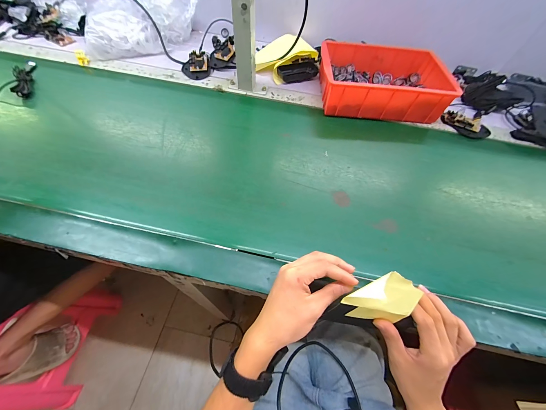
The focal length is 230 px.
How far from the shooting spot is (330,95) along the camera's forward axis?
51.1 cm

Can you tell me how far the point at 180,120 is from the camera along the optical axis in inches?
20.13

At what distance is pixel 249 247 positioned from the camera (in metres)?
0.366

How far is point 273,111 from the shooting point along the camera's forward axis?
55.1cm

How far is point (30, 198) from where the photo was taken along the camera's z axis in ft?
1.264

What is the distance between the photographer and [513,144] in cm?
54.2

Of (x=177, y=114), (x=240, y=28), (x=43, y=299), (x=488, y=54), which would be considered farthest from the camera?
(x=488, y=54)

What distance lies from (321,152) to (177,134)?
307 mm

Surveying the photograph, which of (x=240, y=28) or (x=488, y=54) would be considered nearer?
(x=240, y=28)

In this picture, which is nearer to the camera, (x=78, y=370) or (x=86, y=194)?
(x=86, y=194)

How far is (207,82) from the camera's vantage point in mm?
596

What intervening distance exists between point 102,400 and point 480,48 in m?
1.764

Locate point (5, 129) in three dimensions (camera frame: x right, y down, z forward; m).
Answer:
(-0.538, -0.151, 0.461)

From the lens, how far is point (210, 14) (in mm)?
713

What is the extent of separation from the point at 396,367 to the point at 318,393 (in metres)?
0.145

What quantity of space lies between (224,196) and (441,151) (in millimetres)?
483

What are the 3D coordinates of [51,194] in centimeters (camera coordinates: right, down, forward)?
(-37.8, -1.8, 39.1)

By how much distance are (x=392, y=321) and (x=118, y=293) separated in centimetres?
103.6

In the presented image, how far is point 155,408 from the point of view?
2.696 feet

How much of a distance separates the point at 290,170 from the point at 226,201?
13.8cm

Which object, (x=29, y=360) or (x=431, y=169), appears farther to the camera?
(x=29, y=360)

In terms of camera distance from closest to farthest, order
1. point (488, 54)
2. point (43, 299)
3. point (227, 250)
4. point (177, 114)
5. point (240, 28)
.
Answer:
1. point (227, 250)
2. point (240, 28)
3. point (177, 114)
4. point (43, 299)
5. point (488, 54)

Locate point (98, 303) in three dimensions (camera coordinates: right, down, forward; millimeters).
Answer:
(-686, 389, 902)
